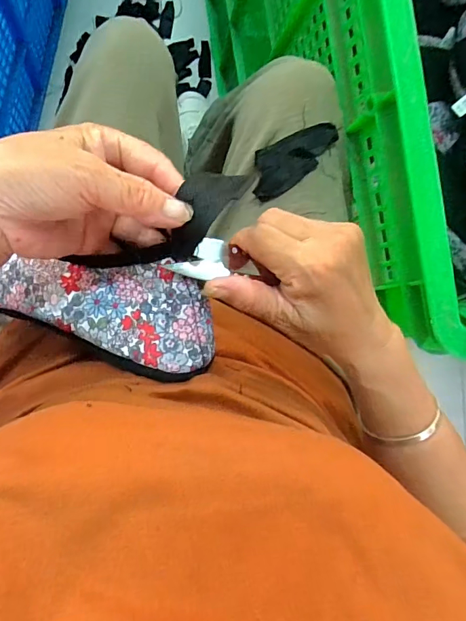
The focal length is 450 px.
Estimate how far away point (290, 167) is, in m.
0.398
